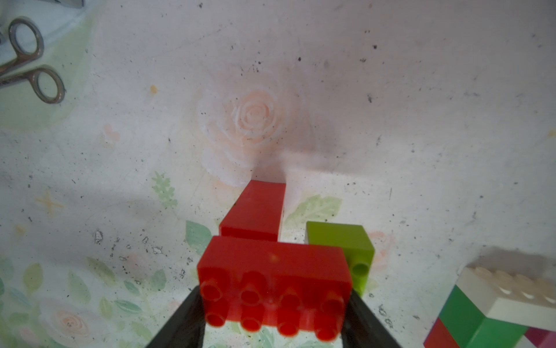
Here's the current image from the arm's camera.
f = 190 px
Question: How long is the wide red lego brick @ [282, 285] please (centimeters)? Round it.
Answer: 6 cm

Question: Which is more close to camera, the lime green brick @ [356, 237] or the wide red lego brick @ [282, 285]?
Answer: The wide red lego brick

